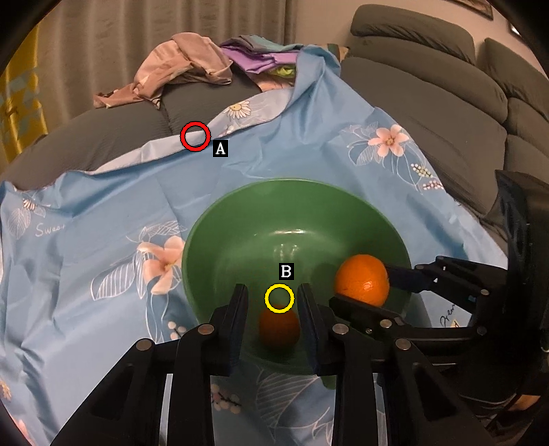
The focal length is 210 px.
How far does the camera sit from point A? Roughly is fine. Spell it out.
Four hundred ten millimetres.
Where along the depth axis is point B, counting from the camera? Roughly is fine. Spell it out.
Two hundred twenty-two millimetres.
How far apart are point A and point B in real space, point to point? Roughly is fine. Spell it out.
Three hundred eighty-nine millimetres.
